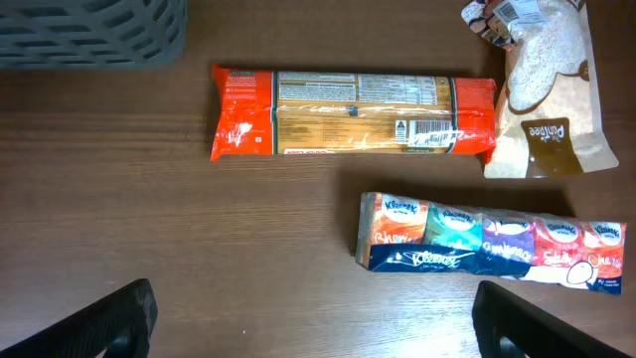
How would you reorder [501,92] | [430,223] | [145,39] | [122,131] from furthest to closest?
[501,92] → [122,131] → [430,223] → [145,39]

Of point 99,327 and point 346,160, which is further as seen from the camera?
point 346,160

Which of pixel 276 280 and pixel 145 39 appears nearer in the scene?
pixel 145 39

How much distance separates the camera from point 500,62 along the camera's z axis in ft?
1.228

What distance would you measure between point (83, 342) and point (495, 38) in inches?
17.00

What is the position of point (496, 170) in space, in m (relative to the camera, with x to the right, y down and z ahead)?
(0.201, -0.009, 0.355)

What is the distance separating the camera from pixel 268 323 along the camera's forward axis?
0.333 metres

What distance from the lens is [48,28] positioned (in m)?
0.200

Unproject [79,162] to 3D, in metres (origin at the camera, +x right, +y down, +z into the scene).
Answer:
(-0.234, -0.016, 0.318)

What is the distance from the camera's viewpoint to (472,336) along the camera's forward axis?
357 mm

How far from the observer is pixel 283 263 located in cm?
33.7

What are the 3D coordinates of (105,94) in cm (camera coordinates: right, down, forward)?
(-21.1, -8.4, 32.3)

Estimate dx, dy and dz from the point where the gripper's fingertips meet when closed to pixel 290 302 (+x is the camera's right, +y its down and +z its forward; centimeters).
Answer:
(-2.5, 9.5, 24.1)

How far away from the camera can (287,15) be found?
0.348 m

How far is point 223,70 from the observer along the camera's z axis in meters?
0.312

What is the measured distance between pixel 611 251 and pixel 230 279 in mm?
380

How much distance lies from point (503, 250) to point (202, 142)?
0.310m

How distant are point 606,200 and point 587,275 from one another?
130 millimetres

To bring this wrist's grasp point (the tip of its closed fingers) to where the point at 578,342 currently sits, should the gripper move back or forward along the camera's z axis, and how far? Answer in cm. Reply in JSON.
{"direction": "back", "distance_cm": 3.4}

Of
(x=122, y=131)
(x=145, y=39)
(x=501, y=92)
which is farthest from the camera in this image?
(x=501, y=92)

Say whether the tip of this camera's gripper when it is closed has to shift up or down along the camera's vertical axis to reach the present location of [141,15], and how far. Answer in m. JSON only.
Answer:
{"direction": "up", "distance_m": 0.146}

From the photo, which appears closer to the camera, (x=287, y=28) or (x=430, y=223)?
(x=430, y=223)

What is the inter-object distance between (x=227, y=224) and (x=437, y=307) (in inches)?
9.68

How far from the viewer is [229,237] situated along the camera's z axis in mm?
332

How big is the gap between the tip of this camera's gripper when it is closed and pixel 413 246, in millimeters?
215

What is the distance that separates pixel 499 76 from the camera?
37.3 centimetres

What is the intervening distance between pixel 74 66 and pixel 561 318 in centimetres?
56.9
